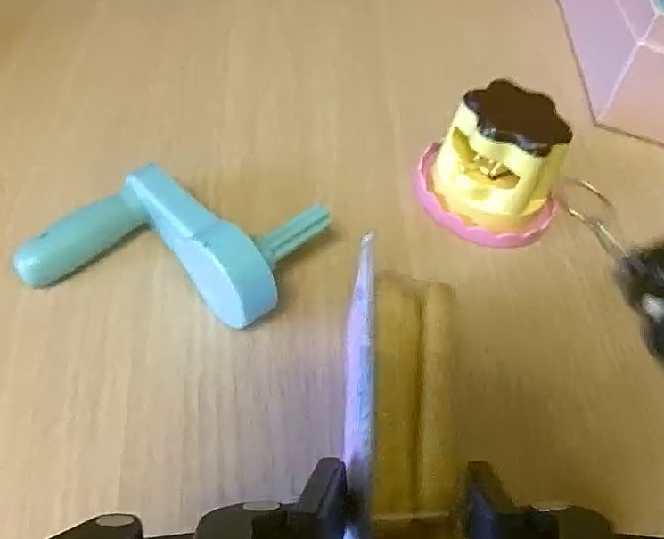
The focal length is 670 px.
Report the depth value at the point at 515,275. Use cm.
22.6 centimeters
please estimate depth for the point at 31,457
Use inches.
6.4 inches
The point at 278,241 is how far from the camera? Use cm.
19.2 centimeters
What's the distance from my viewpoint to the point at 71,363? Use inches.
7.1 inches
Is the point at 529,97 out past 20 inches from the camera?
no
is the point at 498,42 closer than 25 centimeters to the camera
no
